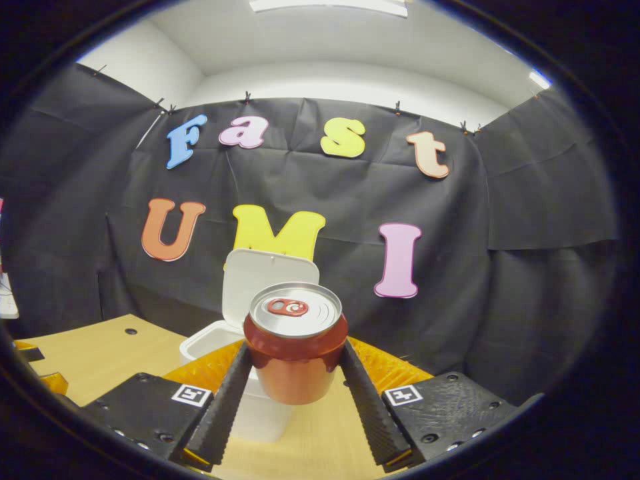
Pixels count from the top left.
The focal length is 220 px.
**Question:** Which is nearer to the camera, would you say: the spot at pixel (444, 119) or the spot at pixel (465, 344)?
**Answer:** Comparing how far the spot at pixel (444, 119) and the spot at pixel (465, 344) are from the camera, the nearer is the spot at pixel (465, 344).

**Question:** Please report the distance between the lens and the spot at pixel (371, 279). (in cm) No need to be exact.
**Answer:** The spot at pixel (371, 279) sits 74cm from the camera.

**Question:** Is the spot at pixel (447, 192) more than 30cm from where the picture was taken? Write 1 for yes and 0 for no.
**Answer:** 1

